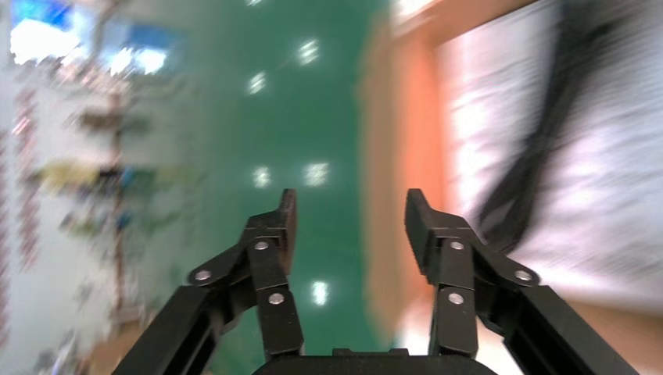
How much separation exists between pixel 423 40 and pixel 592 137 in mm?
155

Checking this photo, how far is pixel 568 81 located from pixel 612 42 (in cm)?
3.0

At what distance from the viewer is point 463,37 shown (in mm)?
286

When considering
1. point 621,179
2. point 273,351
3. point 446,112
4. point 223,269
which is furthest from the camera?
point 446,112

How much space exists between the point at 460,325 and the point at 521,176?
0.21 meters

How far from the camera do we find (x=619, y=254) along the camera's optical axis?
0.21m

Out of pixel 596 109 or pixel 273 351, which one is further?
pixel 596 109

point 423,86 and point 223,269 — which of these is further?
point 423,86

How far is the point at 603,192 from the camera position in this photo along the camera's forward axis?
217mm

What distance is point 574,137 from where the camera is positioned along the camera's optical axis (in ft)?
0.74

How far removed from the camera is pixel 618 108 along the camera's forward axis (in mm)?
210

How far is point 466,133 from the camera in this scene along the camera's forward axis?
288 mm

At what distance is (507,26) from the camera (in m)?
0.26

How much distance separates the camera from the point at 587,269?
0.23m

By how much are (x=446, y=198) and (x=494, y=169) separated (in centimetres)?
5.0

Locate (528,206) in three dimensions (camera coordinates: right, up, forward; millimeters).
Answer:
(145, -11, 250)

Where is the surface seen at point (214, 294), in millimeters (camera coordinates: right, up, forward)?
(-35, -31, 102)
